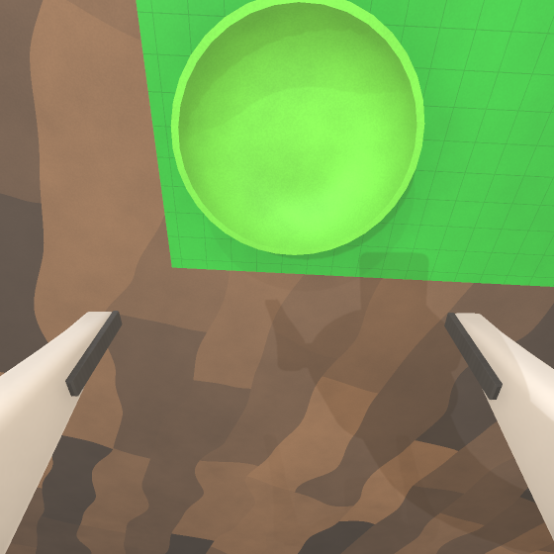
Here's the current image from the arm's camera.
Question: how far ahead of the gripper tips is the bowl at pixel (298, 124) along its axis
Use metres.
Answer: Roughly 0.112 metres ahead of the tips.

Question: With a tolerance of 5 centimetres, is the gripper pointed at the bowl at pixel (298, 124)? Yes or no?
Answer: Yes.

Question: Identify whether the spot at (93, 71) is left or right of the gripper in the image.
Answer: Left, as far as I can tell.

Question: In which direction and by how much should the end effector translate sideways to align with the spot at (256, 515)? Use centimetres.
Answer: For the spot at (256, 515): 2.5 centimetres to the left.

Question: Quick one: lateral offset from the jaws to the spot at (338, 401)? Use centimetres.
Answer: Probably 4.4 centimetres to the right.

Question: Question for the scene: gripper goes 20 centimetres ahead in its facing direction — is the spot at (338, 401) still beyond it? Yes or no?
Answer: No.

